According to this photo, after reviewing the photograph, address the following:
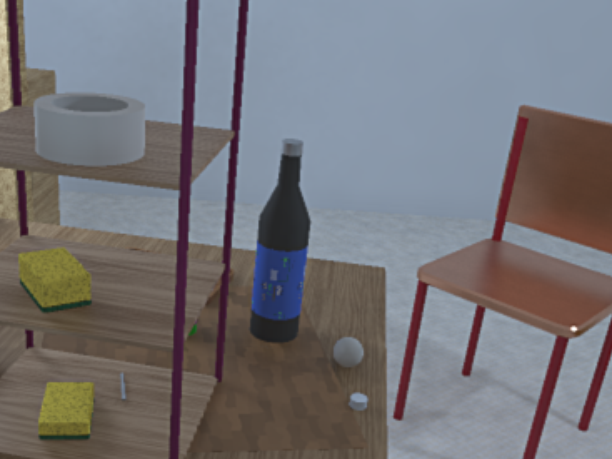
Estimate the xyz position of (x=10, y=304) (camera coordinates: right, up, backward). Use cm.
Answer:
(-32.0, -8.1, -80.4)

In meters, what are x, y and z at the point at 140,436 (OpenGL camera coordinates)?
(-0.198, -0.247, -0.887)

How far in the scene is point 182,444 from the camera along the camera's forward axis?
34.69 inches

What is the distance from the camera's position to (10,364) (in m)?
1.012

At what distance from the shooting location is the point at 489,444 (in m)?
2.108

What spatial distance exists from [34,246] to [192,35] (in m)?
0.441

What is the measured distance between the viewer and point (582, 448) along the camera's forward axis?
2147 millimetres

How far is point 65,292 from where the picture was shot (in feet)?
2.624

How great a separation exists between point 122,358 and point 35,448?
0.235 meters

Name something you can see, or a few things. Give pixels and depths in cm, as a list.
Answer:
- sponge [54,279]: 78.9 cm
- bottle [280,254]: 110.4 cm

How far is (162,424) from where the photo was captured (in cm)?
91.4

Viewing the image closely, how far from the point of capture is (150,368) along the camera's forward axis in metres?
1.035

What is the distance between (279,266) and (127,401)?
0.297 meters

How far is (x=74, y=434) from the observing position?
864 mm
